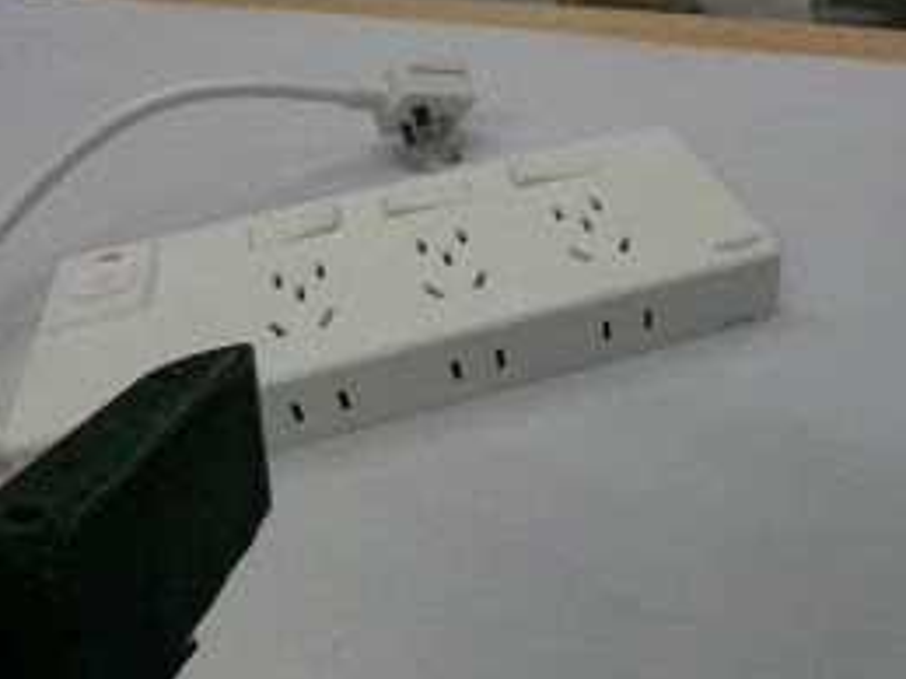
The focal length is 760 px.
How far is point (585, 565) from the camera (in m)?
0.173
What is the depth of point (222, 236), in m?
0.247
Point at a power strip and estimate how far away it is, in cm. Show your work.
Pixel: (414, 295)
Edge pixels: (21, 387), (755, 221)
Span in the image = √((755 − 21)² + (387 − 221)²) = 753 px
Real span ≈ 20.9 cm
Distance = focal length × real span ÷ span in the image = 760 × 20.9 ÷ 753 = 21.1 cm
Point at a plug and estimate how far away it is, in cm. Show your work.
Pixel: (421, 103)
Edge pixels: (411, 61), (411, 159)
Span in the image = 159 − 61 = 98 px
Real span ≈ 4.1 cm
Distance = focal length × real span ÷ span in the image = 760 × 4.1 ÷ 98 = 31.8 cm
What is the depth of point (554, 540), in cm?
17.9
